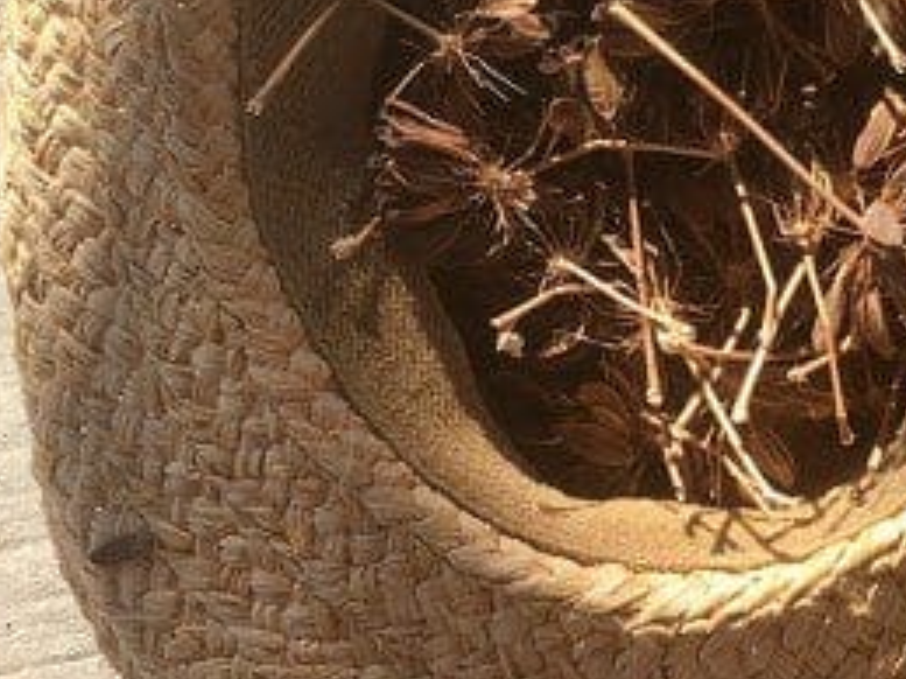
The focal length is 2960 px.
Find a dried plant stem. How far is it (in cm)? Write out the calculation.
Location: (648, 334)
Edge pixels: (627, 152), (676, 495)
Apparent size = √((676 - 627)² + (495 - 152)²) = 346 px
Physical size ≈ 6.7 cm
Distance = focal length · physical size / apparent size = 2960 · 6.7 / 346 = 57.3 cm
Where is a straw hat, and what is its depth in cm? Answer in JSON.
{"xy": [358, 397], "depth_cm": 56.4}
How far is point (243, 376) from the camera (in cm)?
55.4
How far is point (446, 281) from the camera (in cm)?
60.9
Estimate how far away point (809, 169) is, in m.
0.58
